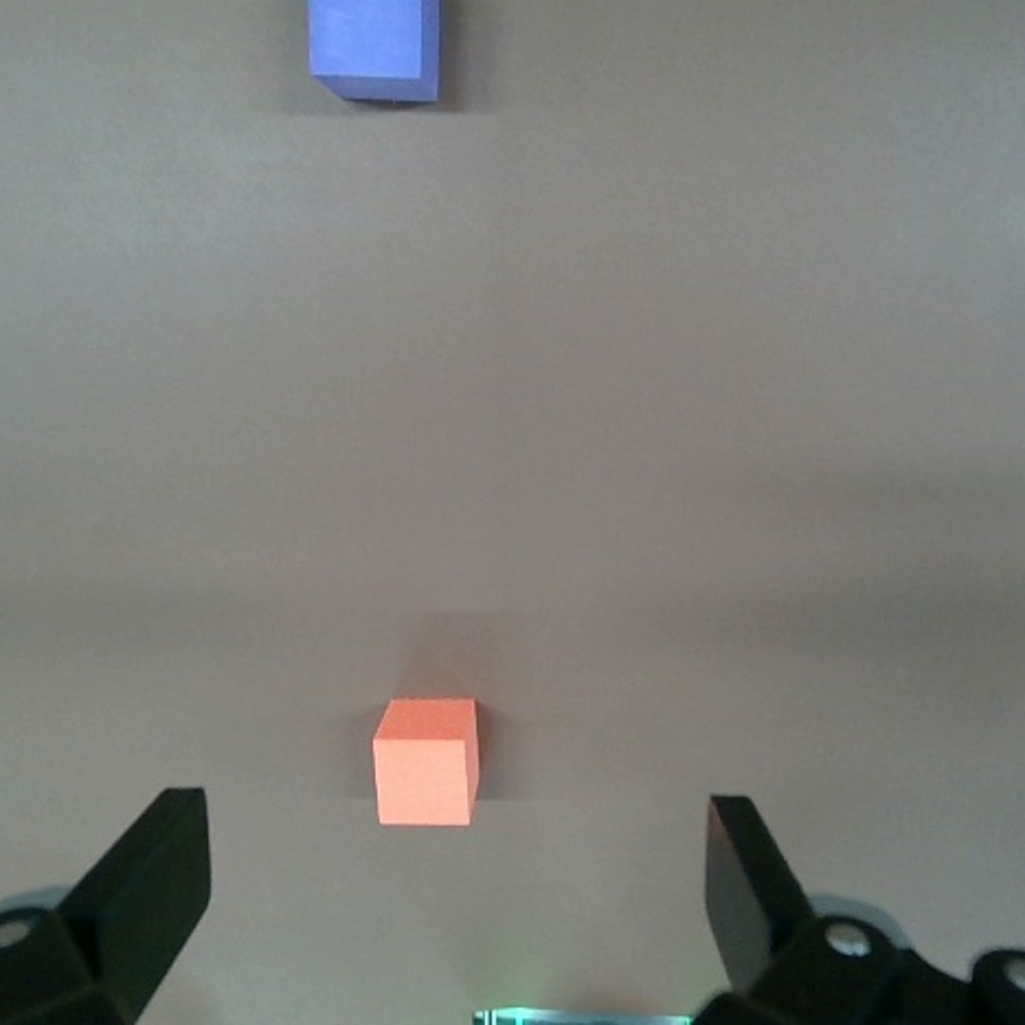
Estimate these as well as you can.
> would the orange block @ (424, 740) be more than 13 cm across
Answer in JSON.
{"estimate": false}
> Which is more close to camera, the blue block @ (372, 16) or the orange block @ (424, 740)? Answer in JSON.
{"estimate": "blue block"}
